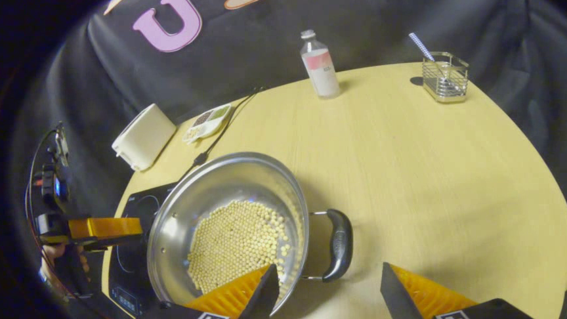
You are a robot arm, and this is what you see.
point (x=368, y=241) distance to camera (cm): 22.1
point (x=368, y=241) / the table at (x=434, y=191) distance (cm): 11.9
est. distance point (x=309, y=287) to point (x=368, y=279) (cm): 7.3
